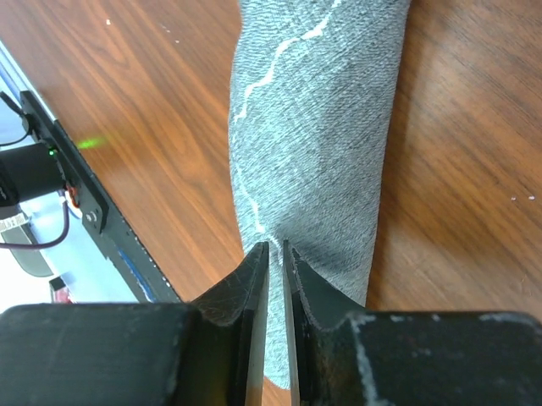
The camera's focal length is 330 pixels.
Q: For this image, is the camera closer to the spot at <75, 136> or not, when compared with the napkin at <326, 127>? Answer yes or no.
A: no
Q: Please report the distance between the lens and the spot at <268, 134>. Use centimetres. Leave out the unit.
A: 12.8
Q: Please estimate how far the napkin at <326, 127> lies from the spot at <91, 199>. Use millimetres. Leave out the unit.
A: 367
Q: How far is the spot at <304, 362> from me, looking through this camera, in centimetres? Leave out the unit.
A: 7.8
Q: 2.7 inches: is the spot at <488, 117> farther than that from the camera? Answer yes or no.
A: yes
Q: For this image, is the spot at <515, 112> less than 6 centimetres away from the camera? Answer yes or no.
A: no
